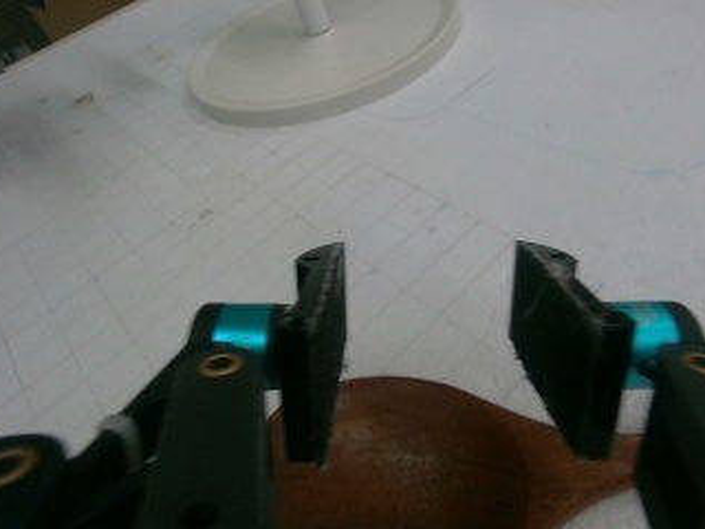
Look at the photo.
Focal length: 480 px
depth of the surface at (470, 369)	166 mm.
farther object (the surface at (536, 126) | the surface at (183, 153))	The surface at (183, 153).
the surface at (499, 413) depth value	139 mm.
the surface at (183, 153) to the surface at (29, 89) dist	267 mm.
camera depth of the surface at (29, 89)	469 mm.
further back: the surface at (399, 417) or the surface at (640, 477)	The surface at (399, 417).
